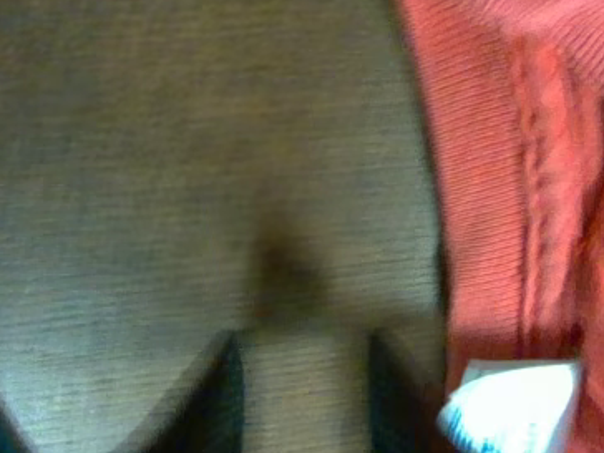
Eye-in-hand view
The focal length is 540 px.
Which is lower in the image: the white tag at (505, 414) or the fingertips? In the image, the white tag at (505, 414) appears lower than the fingertips.
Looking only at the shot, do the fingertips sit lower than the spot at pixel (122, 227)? Yes.
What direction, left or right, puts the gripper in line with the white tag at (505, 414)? With respect to the fingers, the white tag at (505, 414) is located on the right.
